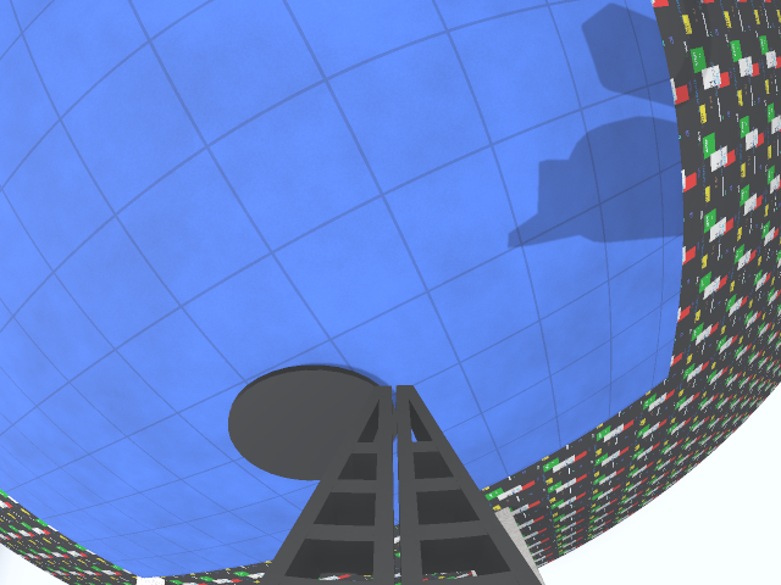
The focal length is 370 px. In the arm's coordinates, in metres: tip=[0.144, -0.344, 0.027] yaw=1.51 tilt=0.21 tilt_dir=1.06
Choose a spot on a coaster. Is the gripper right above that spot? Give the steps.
Coaster: pixel (298, 418)
Where the gripper would land: (359, 276)
Error right in the picture ≈ -0.038 m
Error up in the picture ≈ -0.075 m
Picture right, in the arm's axes = (cos(yaw), sin(yaw)) = (cos(1.51), sin(1.51)) = (0.061, 0.998)
Picture up, in the arm's axes = (-sin(yaw), cos(yaw)) = (-0.998, 0.061)
Move = error right × picture right + error up × picture up = -0.038 × (0.061, 0.998) + (-0.075) × (-0.998, 0.061) = (0.073, -0.042) m
New position = tip + move = (0.144, -0.344) + (0.073, -0.042) = (0.217, -0.386) m
Length of the move = √(0.073² + (-0.042)²) = 0.084 m
Lined up (within 0.02 m)? 0.084 ≥ 0.02, so no
